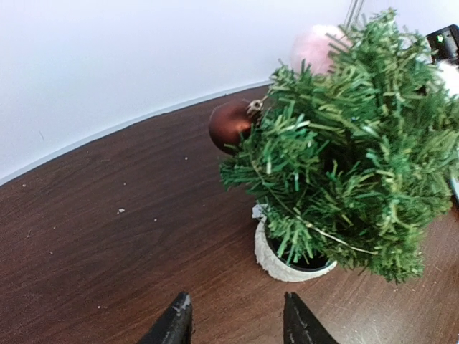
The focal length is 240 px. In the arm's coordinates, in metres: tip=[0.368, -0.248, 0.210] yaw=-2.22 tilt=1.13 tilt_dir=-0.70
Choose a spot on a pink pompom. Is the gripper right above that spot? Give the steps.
Pink pompom: at (311, 48)
Spot straight below the gripper: (218, 332)
Offset right in the image ≈ 0.043 m
Offset up in the image ≈ 0.139 m
Image right, in the arm's axes = (cos(yaw), sin(yaw)) = (cos(-2.22), sin(-2.22)) = (-0.605, -0.797)
Image up, in the arm's axes = (-sin(yaw), cos(yaw)) = (0.797, -0.605)
Move = offset right · image right + offset up · image up = 0.043 · (-0.605, -0.797) + 0.139 · (0.797, -0.605) = (0.085, -0.118) m
Target = tip + move = (0.368, -0.248) + (0.085, -0.118) = (0.453, -0.366) m
Length of the move = √(0.085² + (-0.118)²) = 0.145 m
Lined up (within 0.02 m)? 0.145 ≥ 0.02, so no
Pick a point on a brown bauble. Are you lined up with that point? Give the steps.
Brown bauble: at (232, 121)
Spot straight below the gripper: (218, 332)
Offset right in the image ≈ -0.005 m (measured parallel to the ground, though from here the point appears right of the landing spot)
Offset up in the image ≈ 0.136 m
Image right, in the arm's axes = (cos(yaw), sin(yaw)) = (cos(-2.22), sin(-2.22)) = (-0.605, -0.797)
Image up, in the arm's axes = (-sin(yaw), cos(yaw)) = (0.797, -0.605)
Move = offset right · image right + offset up · image up = -0.005 · (-0.605, -0.797) + 0.136 · (0.797, -0.605) = (0.111, -0.078) m
Target = tip + move = (0.368, -0.248) + (0.111, -0.078) = (0.479, -0.326) m
Length of the move = √(0.111² + (-0.078)²) = 0.136 m
Lined up (within 0.02 m)? 0.136 ≥ 0.02, so no
